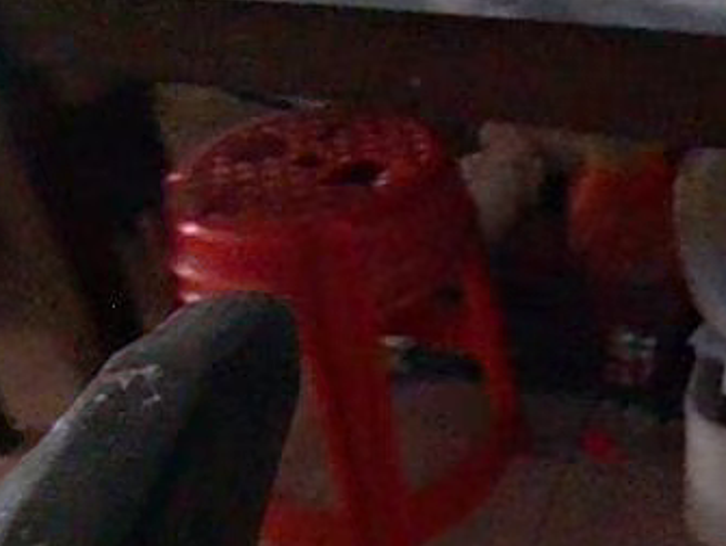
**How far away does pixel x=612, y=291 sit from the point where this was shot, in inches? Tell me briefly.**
The camera's distance to pixel x=612, y=291 comes out to 40.6 inches.

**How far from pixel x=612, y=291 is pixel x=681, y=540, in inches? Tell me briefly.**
Pixel x=681, y=540 and pixel x=612, y=291 sit about 11.9 inches from each other.

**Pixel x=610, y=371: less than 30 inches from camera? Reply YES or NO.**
NO.

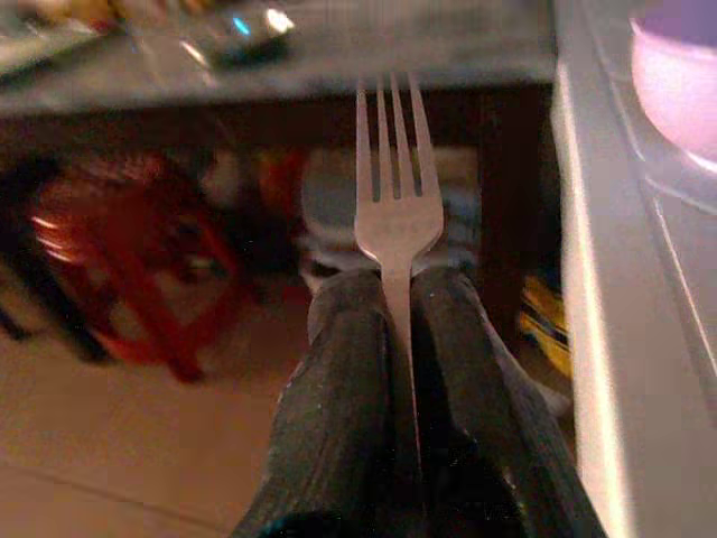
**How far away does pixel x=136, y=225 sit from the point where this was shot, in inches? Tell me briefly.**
The camera's distance to pixel x=136, y=225 comes out to 34.6 inches.

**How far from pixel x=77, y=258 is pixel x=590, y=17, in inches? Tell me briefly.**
Pixel x=590, y=17 and pixel x=77, y=258 sit about 36.5 inches from each other.

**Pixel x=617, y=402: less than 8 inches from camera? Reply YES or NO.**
YES.

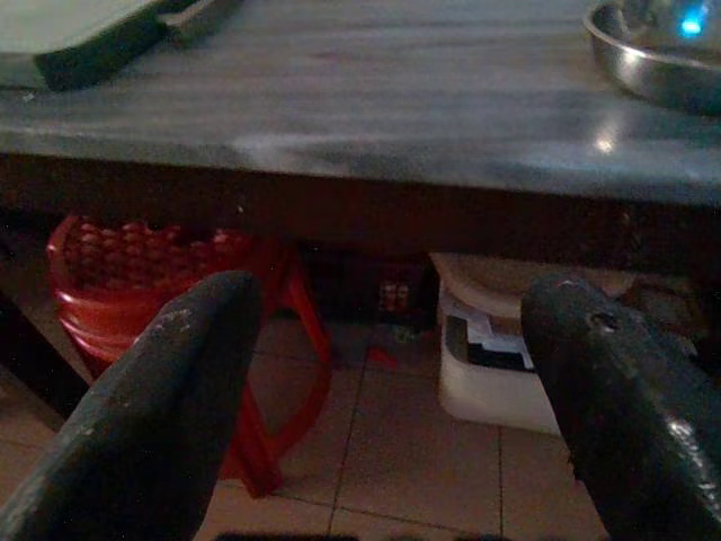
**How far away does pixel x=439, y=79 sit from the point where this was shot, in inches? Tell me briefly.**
The camera's distance to pixel x=439, y=79 comes out to 10.7 inches.

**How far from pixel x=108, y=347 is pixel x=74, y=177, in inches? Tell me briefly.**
Pixel x=74, y=177 and pixel x=108, y=347 sit about 12.4 inches from each other.

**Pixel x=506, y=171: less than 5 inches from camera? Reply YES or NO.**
NO.

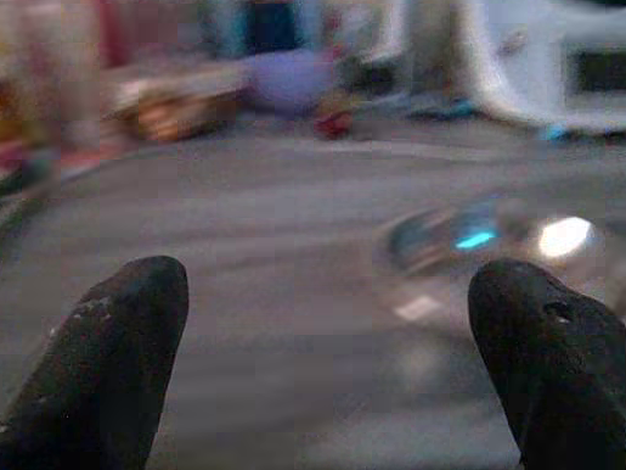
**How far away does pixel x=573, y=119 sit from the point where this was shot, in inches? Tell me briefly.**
The camera's distance to pixel x=573, y=119 comes out to 20.6 inches.

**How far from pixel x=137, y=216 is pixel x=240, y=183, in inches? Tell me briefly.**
Pixel x=240, y=183 and pixel x=137, y=216 sit about 3.9 inches from each other.

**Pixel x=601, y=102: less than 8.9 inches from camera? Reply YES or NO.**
NO.

